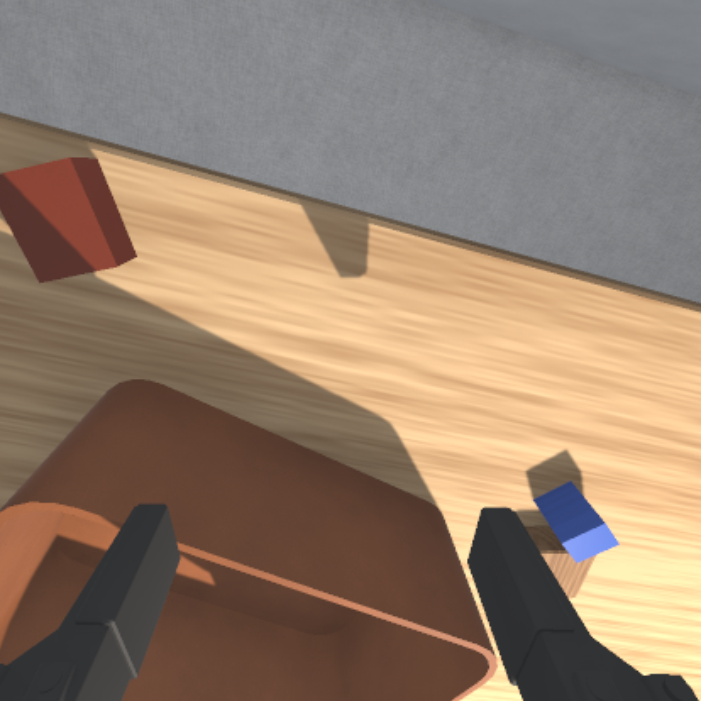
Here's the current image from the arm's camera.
The spot at (346,654) is it farther from camera than the spot at (403,173)? Return a boolean. false
Please tell me the depth of the bin near (227,625) as seen from the camera. (Unit: centimeters) 24.4
The bin near (227,625) and the block near (63,217): distance, in centimeters? 25.8
The spot at (351,354) to the spot at (593,43), how far, in centimeters? 89.3
Who's closer to the camera, the spot at (261,227) or the spot at (593,43)? spot at (261,227)
